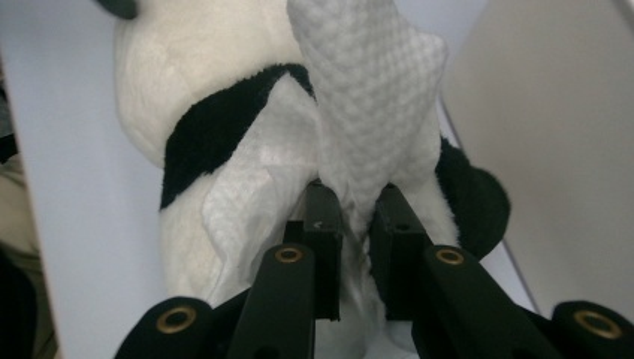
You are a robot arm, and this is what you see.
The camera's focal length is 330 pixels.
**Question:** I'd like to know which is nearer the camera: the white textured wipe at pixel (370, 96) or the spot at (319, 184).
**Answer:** the white textured wipe at pixel (370, 96)

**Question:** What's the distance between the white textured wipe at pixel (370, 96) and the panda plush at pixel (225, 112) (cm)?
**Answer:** 5.6 cm

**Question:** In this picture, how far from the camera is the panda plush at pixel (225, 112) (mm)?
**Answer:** 111 mm

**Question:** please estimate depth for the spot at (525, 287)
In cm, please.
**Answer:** 22.5 cm

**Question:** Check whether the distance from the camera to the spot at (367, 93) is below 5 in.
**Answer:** yes

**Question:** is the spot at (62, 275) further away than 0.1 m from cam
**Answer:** yes

